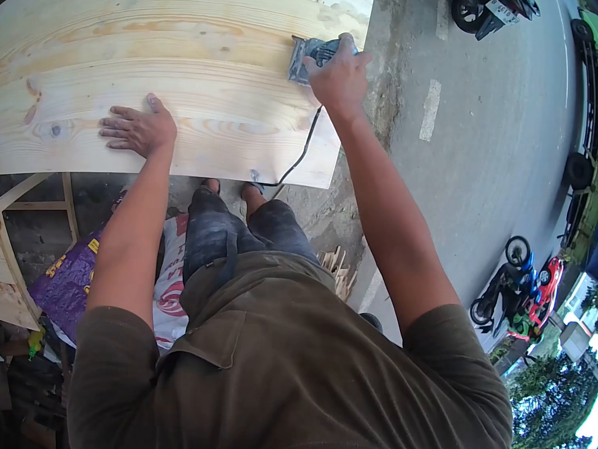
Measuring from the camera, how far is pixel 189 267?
19.83 inches

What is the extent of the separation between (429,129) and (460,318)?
1.633 metres

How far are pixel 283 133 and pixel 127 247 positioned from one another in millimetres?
403

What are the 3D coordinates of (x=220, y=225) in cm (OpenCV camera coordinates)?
(-20.5, 0.1, 62.4)

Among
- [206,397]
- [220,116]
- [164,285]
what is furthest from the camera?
[164,285]

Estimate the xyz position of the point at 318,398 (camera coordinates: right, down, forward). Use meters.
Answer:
(0.018, 0.144, 0.167)

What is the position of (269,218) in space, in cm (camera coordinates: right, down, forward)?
(-9.6, -1.9, 79.5)

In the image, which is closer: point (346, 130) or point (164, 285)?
point (346, 130)

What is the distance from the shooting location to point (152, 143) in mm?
398

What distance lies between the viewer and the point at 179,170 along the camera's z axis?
488 mm

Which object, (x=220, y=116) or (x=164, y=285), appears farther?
(x=164, y=285)

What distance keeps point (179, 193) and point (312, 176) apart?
907 millimetres

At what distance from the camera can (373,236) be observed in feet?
1.096

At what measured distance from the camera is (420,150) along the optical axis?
151.9cm

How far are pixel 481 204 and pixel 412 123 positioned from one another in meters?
1.400

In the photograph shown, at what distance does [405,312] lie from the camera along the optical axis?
0.266 metres

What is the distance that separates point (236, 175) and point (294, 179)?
13.9 centimetres

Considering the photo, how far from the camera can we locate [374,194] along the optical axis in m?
0.327

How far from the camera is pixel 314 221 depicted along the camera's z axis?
5.064 ft

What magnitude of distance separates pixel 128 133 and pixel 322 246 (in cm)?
139.8

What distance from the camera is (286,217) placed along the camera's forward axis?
0.805 metres

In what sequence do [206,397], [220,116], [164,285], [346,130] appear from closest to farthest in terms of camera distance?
[206,397] < [346,130] < [220,116] < [164,285]
